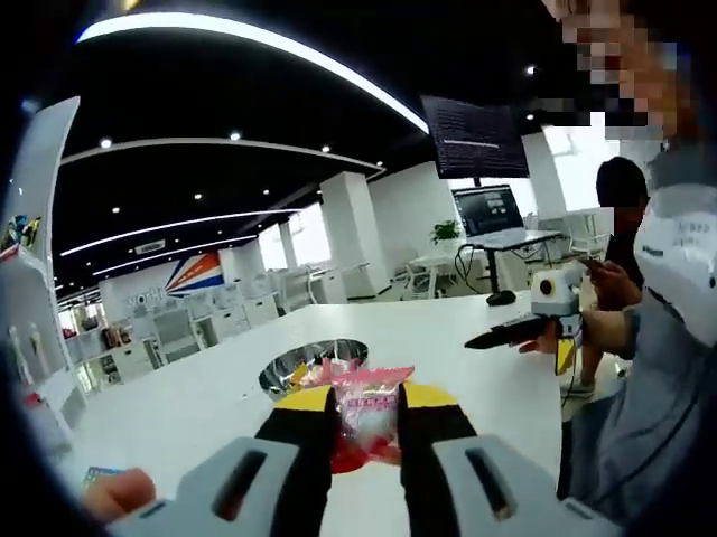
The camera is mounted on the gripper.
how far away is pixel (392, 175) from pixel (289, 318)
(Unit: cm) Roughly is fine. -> 494 centimetres
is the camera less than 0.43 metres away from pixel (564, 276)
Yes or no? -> yes
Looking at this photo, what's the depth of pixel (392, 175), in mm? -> 5251 millimetres
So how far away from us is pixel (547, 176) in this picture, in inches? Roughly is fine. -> 130 inches
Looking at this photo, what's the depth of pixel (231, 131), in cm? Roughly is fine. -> 228 centimetres
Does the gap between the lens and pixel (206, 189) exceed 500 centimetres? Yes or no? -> no
